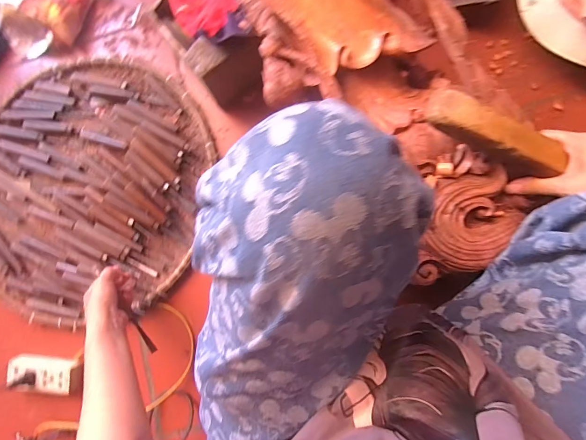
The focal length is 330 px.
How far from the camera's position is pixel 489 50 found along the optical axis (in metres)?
0.634

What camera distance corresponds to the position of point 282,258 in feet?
0.603

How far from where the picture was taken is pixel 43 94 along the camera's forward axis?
665mm

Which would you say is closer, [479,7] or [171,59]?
[479,7]

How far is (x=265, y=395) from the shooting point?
284mm

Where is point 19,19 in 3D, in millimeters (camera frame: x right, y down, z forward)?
(-550, -403, 640)

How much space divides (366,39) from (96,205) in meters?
0.538

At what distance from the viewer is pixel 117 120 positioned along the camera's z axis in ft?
2.149

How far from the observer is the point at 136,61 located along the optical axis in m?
0.667

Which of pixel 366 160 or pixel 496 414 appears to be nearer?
pixel 366 160

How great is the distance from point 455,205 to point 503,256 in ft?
0.298

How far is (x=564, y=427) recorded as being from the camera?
25.6 cm

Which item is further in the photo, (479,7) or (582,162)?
(479,7)

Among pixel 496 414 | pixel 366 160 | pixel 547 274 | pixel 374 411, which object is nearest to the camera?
pixel 366 160

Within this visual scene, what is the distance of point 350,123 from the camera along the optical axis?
0.630 ft

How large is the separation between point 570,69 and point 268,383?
2.395 feet

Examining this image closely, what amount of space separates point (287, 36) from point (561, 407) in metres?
0.451

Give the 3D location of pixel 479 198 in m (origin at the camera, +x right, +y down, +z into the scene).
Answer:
(0.215, -0.025, 0.394)

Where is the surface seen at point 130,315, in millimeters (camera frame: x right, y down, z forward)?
(-261, 152, 528)

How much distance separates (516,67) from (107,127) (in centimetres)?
79.6

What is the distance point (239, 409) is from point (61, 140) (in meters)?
0.645

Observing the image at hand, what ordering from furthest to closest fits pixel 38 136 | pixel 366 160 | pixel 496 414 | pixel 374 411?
pixel 38 136 → pixel 374 411 → pixel 496 414 → pixel 366 160

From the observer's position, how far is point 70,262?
0.635 m
